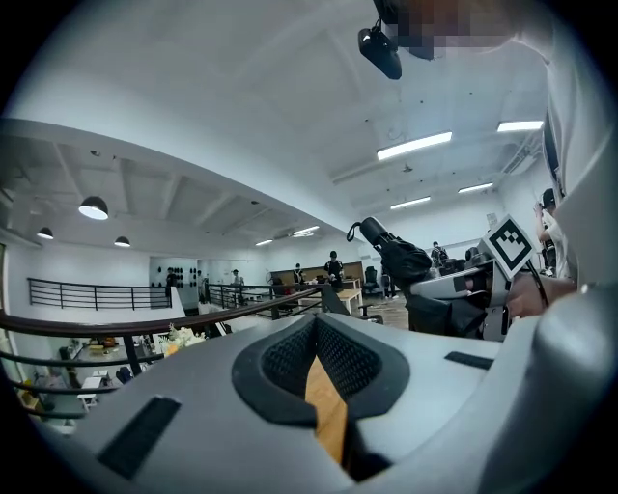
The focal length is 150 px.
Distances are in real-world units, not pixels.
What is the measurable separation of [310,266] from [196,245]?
5.269 metres

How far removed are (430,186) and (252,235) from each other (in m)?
7.965

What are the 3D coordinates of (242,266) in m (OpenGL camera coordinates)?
(-3.224, -1.103, -6.649)

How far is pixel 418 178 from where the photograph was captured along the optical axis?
12.151ft

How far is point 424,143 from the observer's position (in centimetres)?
162.1

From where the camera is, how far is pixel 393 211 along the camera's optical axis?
5498 millimetres

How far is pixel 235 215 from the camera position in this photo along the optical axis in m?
5.194

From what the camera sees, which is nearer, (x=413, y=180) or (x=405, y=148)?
(x=405, y=148)

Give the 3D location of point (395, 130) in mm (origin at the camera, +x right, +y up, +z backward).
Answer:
(1742, 2305, -2256)

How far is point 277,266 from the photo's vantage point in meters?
7.080

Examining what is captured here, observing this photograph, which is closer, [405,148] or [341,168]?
[405,148]

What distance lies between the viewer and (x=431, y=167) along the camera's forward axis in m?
3.153

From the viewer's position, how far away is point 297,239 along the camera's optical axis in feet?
22.942

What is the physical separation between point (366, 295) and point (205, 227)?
7571mm

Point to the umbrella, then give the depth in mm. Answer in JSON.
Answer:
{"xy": [396, 256], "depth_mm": 219}

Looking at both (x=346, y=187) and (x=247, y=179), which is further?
(x=346, y=187)

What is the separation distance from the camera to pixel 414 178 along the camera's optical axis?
373.5 cm

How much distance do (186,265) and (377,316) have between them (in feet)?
25.715
